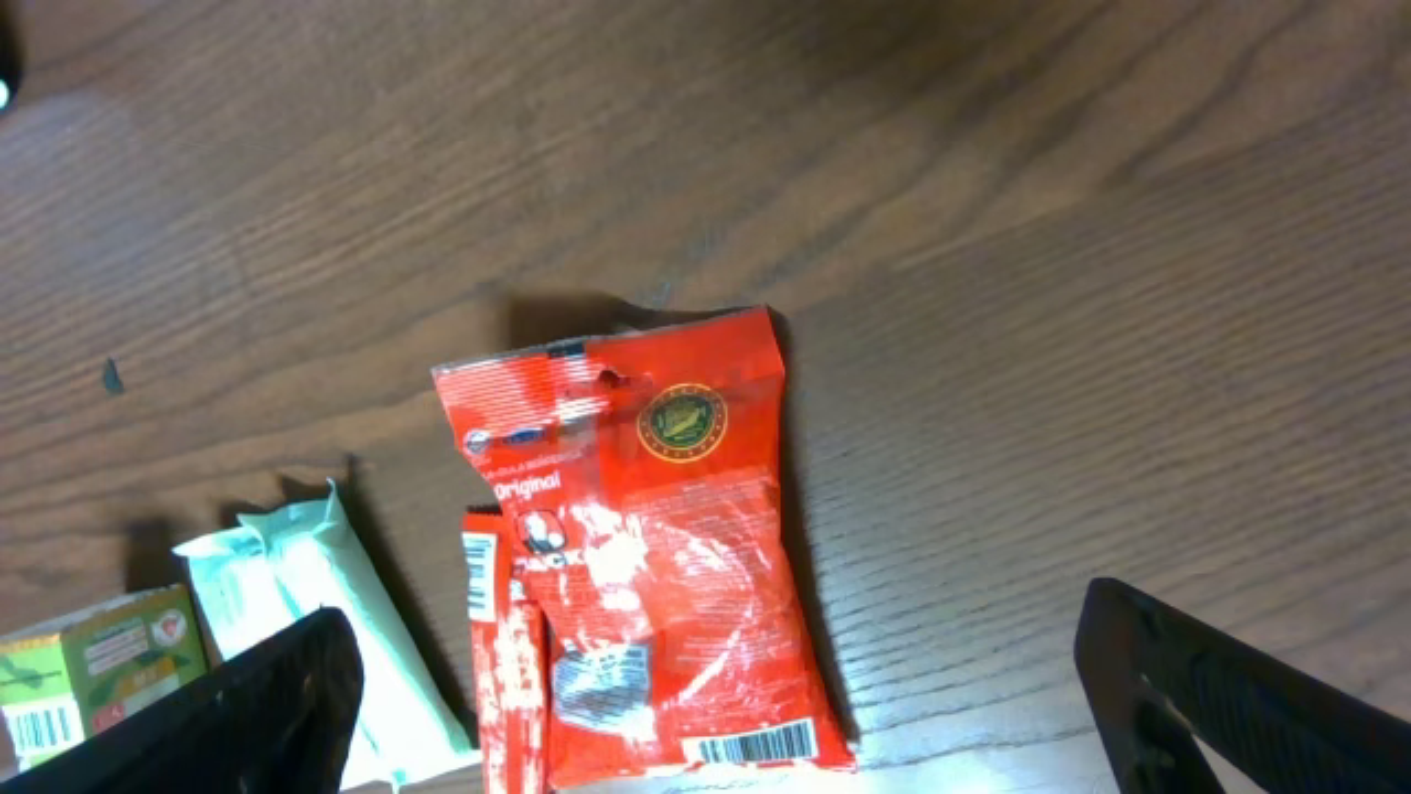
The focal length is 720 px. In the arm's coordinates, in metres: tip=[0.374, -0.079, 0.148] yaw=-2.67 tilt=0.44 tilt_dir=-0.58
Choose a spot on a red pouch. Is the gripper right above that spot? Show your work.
Red pouch: pixel (508, 618)
Where the gripper would land: (804, 473)
Offset right in the picture ≈ -0.110 m
Offset up in the picture ≈ -0.059 m
Picture right, in the arm's axes = (cos(yaw), sin(yaw)) = (cos(-2.67), sin(-2.67)) = (-0.891, -0.454)
Picture up, in the arm's axes = (-sin(yaw), cos(yaw)) = (0.454, -0.891)
Move = offset right * picture right + offset up * picture up = -0.110 * (-0.891, -0.454) + (-0.059) * (0.454, -0.891) = (0.071, 0.103) m
Goal = tip + move = (0.374, -0.079) + (0.071, 0.103) = (0.445, 0.024) m
Length of the move = sqrt(0.071^2 + 0.103^2) = 0.125 m
Lined up (within 0.02 m)? 0.125 >= 0.02, so no
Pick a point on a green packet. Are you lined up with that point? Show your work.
Green packet: pixel (95, 662)
Where the gripper would land: (804, 473)
Offset right in the picture ≈ -0.267 m
Offset up in the picture ≈ -0.079 m
Picture right, in the arm's axes = (cos(yaw), sin(yaw)) = (cos(-2.67), sin(-2.67)) = (-0.891, -0.454)
Picture up, in the arm's axes = (-sin(yaw), cos(yaw)) = (0.454, -0.891)
Move = offset right * picture right + offset up * picture up = -0.267 * (-0.891, -0.454) + (-0.079) * (0.454, -0.891) = (0.202, 0.192) m
Goal = tip + move = (0.374, -0.079) + (0.202, 0.192) = (0.576, 0.113) m
Length of the move = sqrt(0.202^2 + 0.192^2) = 0.279 m
Lined up (within 0.02 m)? 0.279 >= 0.02, so no
